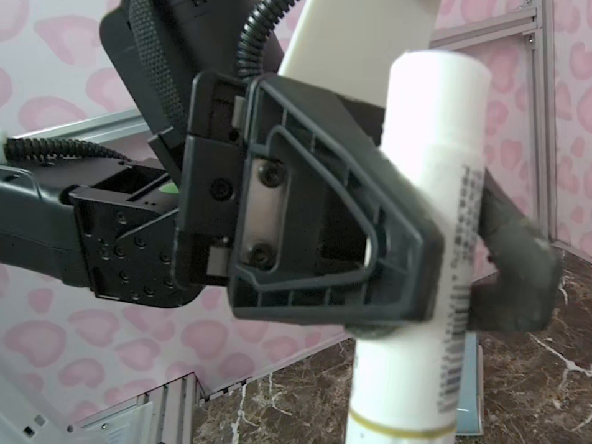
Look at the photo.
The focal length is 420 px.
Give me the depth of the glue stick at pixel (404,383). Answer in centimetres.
Close to 7.9 cm.
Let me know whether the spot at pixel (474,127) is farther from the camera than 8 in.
no
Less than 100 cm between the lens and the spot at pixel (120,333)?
yes
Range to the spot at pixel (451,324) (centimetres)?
About 8.1 cm from the camera.
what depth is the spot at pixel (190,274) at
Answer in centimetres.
That's 14.8 cm.
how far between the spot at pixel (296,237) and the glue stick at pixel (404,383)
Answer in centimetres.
~5.4 cm
